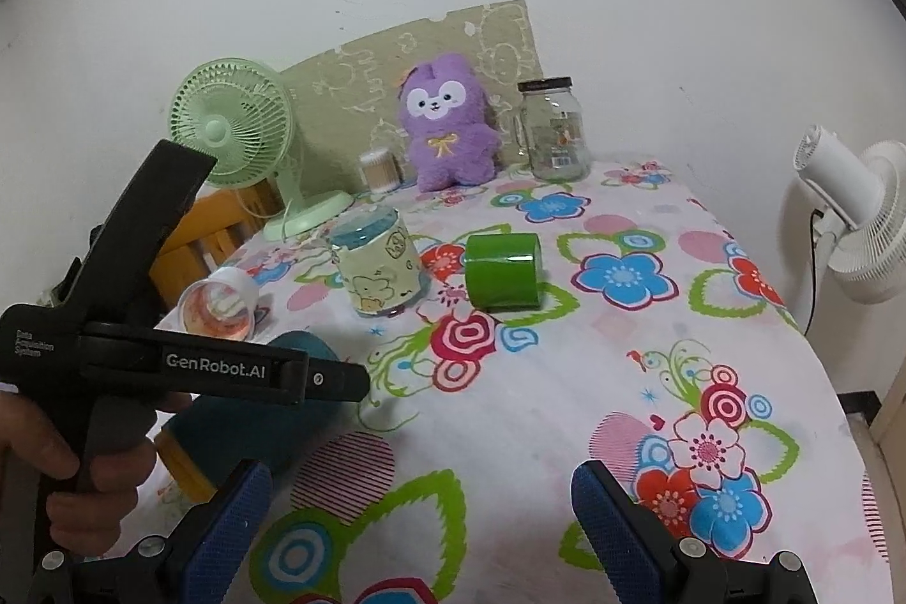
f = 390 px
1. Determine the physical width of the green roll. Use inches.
1.9 inches
